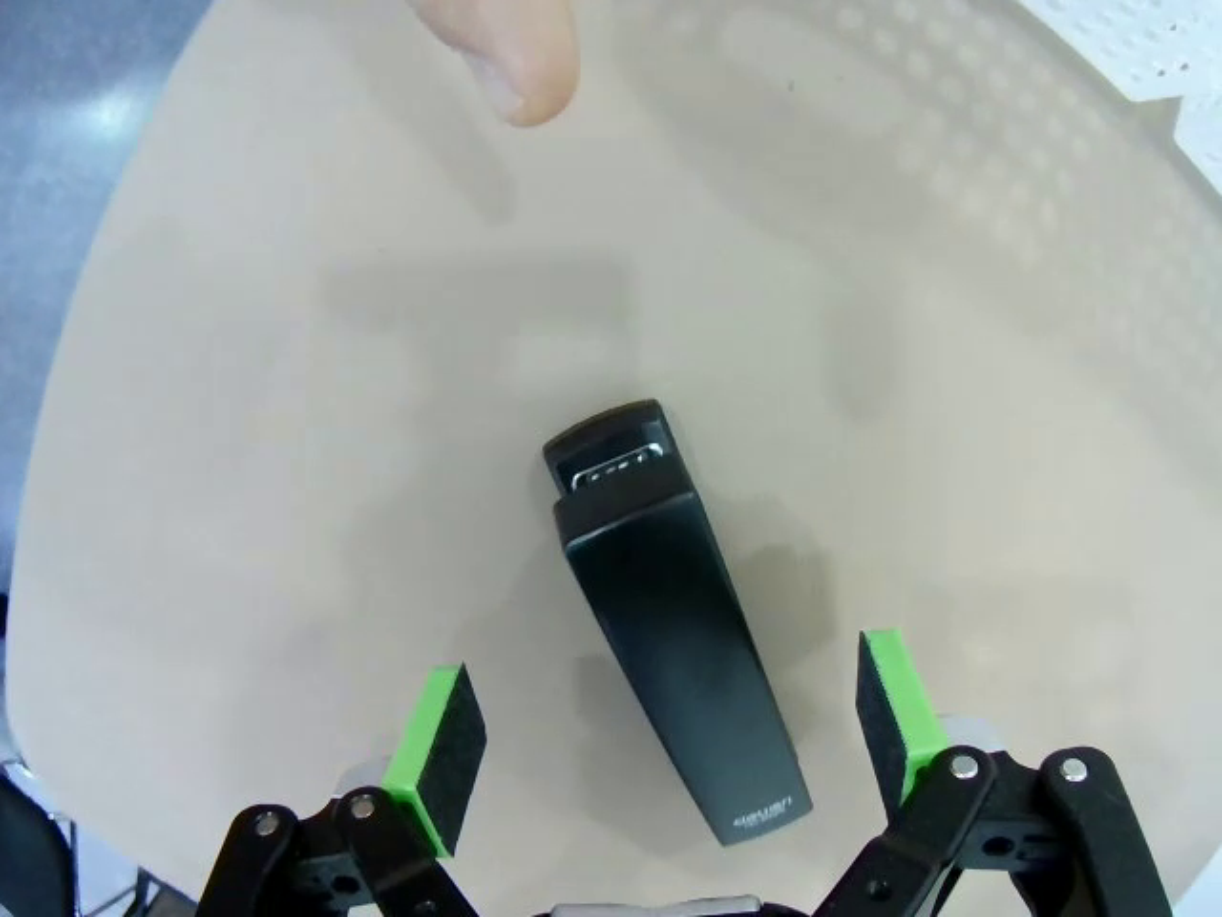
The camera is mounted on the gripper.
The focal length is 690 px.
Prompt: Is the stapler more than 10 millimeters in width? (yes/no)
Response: Yes

